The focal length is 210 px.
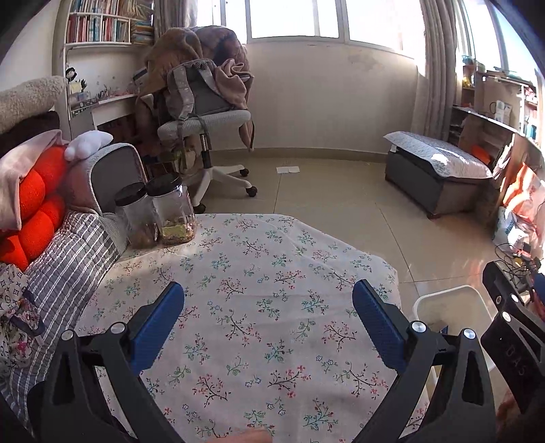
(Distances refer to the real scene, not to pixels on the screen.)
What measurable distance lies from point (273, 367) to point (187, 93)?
116.7cm

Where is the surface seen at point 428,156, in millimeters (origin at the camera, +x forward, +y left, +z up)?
(820, -839, 360)

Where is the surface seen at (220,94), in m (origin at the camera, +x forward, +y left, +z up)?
(0.917, 0.250, 0.677)

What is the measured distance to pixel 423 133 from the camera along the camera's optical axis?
1.190 m

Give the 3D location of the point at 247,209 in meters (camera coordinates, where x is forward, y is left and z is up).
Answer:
(1.112, 0.112, 0.087)

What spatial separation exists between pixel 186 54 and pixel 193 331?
131.2 centimetres

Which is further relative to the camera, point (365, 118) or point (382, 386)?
point (365, 118)

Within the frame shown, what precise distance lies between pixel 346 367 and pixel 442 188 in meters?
1.050

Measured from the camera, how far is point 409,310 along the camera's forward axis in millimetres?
545

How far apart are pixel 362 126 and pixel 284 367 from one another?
5.971ft

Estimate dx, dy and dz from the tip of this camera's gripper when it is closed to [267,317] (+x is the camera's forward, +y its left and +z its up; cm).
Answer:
(19.7, 0.1, -11.9)

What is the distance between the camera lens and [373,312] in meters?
0.085

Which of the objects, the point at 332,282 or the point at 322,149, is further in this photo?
the point at 322,149

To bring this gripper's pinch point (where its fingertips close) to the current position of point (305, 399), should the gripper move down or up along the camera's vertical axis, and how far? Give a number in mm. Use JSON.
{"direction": "down", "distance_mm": 199}

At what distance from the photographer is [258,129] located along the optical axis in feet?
5.531

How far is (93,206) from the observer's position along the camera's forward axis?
0.404m

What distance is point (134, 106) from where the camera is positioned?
2.970 feet

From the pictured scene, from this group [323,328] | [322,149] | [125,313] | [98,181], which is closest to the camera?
[323,328]

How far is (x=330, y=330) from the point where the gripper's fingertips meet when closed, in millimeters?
229

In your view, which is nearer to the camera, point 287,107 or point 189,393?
point 189,393

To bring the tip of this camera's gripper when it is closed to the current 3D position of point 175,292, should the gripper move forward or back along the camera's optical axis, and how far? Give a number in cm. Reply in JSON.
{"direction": "back", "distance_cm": 2.9}

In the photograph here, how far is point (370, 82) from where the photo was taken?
4.176 feet

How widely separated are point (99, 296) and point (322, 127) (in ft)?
5.904

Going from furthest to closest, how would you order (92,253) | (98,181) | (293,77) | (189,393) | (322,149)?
(322,149), (293,77), (98,181), (92,253), (189,393)

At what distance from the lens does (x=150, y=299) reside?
1.177ft

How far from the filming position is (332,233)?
908 millimetres

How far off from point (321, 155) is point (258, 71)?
0.914 m
